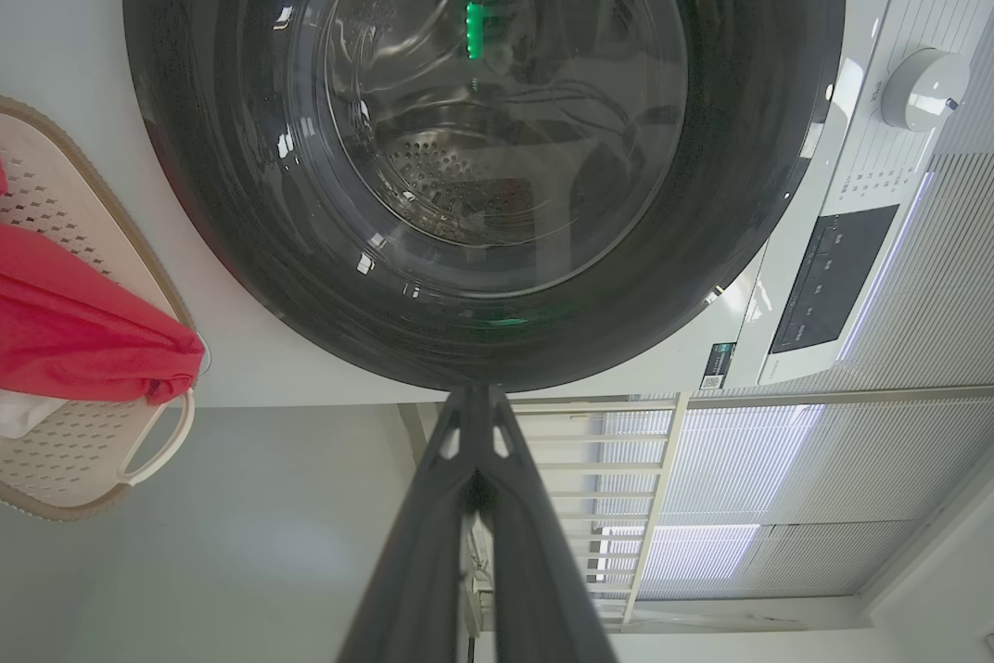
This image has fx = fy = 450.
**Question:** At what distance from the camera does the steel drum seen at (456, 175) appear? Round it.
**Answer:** 40 cm

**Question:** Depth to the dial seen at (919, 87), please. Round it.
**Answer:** 31 cm

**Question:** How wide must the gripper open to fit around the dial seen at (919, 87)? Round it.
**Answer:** 5 cm

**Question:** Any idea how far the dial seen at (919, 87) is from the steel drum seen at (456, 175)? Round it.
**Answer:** 35 cm

